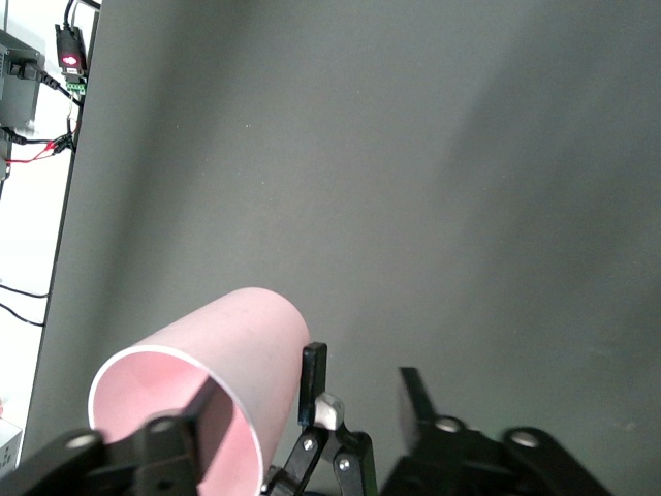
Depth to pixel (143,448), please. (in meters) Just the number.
0.103
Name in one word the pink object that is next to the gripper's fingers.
Cup
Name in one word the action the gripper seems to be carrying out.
Grasping
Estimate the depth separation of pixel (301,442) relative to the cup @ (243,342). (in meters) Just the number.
0.038
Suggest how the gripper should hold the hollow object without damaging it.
Grip its wall gently, without squeezing hard.
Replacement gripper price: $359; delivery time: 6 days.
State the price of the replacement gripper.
The replacement gripper costs $359.
